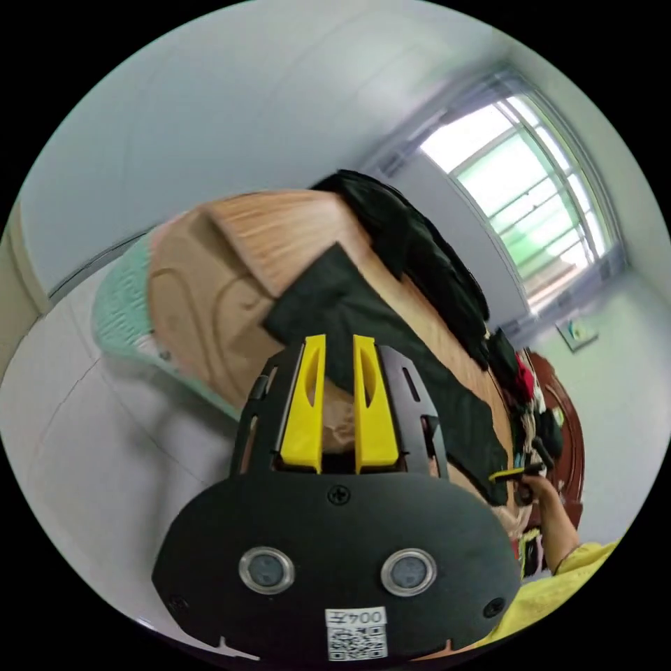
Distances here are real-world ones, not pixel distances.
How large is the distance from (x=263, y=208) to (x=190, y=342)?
213mm

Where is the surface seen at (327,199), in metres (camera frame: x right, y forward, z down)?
(-0.023, 0.400, -0.339)

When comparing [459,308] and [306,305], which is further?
[459,308]

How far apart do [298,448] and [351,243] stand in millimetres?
439

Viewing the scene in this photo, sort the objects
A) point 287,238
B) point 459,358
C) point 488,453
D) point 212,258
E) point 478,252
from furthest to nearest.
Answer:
1. point 478,252
2. point 459,358
3. point 488,453
4. point 287,238
5. point 212,258

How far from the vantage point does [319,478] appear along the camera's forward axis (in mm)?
50

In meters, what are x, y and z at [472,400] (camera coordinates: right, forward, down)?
(0.410, 0.505, 0.177)

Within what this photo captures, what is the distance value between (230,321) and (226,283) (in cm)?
4.5

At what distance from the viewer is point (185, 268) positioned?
196mm

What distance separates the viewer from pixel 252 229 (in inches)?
8.28

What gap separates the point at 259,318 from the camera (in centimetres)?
21.9

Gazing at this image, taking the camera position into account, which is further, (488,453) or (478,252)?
(478,252)

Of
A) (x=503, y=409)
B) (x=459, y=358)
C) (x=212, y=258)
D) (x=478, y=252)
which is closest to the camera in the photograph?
(x=212, y=258)

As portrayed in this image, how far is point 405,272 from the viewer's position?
592 millimetres

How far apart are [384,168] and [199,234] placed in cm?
217.5

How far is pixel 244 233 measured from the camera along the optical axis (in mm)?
199

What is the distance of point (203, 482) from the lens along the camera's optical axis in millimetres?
429

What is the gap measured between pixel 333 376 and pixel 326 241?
0.248m

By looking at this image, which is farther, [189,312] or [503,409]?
[503,409]

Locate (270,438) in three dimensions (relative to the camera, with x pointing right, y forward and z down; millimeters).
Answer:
(-25, 65, 35)

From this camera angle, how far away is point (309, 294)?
0.253 m

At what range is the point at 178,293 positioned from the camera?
0.666 ft
